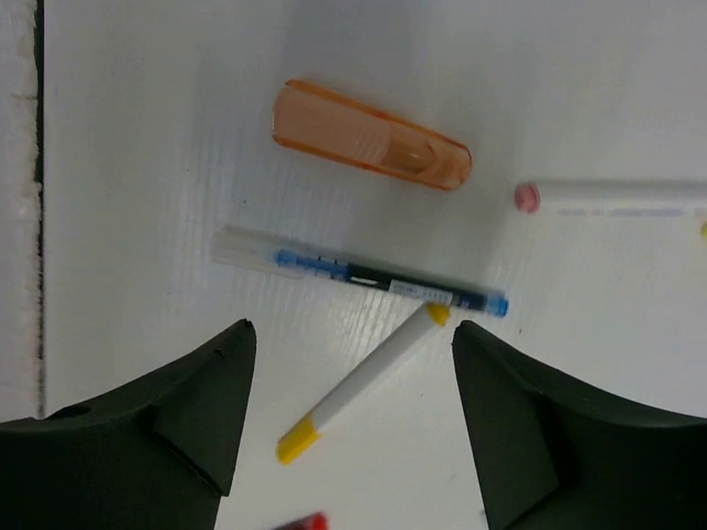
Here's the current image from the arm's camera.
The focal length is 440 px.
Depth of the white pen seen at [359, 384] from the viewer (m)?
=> 0.219 metres
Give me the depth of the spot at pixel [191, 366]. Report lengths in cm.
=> 10.4 centimetres
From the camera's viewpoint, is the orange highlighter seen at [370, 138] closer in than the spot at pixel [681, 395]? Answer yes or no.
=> Yes
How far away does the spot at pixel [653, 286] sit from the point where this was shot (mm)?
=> 205 millimetres
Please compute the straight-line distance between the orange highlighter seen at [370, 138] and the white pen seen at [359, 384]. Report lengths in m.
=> 0.119 metres
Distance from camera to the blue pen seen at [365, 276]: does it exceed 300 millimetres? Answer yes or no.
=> No
